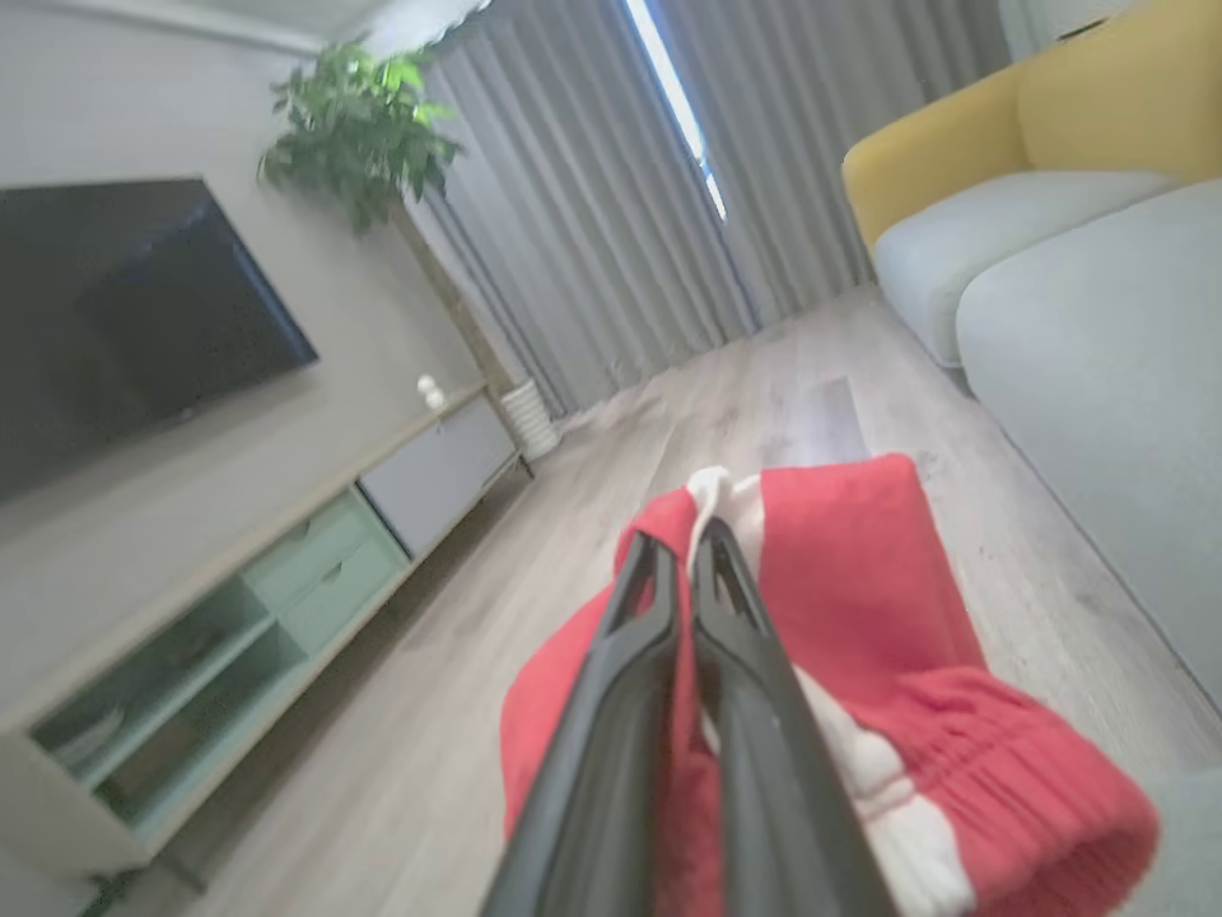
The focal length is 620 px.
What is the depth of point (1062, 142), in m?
1.870
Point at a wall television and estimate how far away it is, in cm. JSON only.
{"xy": [59, 333], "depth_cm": 156.4}
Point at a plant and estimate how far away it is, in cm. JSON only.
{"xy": [357, 127], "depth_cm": 249.5}
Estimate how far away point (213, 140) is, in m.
2.289
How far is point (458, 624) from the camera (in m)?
1.860
